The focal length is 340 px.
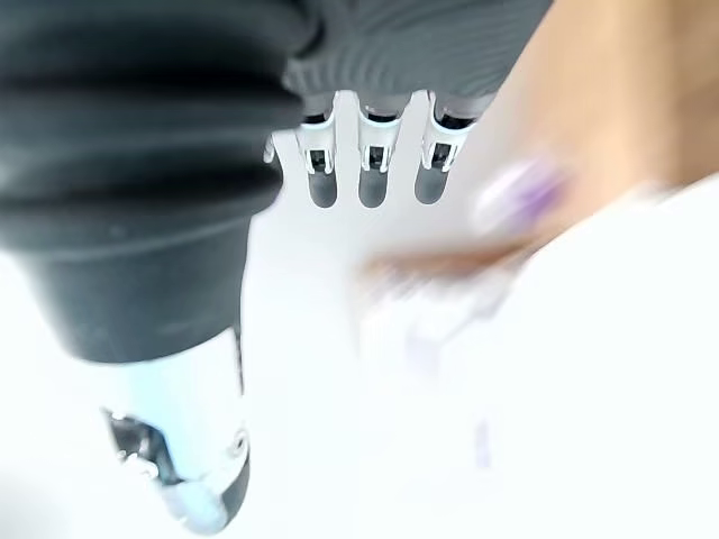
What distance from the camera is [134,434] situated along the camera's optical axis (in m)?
0.09

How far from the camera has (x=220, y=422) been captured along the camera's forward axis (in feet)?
0.30

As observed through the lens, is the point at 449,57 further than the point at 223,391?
No

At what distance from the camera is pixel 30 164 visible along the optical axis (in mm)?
46

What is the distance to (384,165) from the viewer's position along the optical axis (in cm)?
18.5

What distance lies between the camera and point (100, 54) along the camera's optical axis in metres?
0.04

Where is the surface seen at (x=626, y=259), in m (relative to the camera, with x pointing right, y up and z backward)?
(0.219, 0.018, -0.269)

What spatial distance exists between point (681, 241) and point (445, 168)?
0.673ft

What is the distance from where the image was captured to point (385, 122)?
0.15 metres

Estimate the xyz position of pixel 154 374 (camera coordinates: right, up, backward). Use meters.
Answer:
(-0.046, -0.021, -0.079)

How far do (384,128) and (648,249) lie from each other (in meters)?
0.24

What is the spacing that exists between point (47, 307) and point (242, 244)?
0.04m

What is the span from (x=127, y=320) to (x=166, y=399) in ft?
0.09

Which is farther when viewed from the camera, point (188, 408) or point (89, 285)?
point (188, 408)

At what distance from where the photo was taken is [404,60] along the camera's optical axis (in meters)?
0.06

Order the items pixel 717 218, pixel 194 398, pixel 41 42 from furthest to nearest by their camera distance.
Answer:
pixel 717 218
pixel 194 398
pixel 41 42

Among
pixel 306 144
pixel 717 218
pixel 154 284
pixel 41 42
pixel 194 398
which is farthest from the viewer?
pixel 717 218

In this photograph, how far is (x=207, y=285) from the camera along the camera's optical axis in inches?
2.60

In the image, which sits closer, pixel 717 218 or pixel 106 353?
pixel 106 353

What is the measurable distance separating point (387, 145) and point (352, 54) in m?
0.11

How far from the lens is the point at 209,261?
64mm

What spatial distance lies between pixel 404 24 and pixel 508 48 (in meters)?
0.03

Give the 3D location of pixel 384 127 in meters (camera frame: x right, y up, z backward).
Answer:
(0.016, 0.071, -0.154)
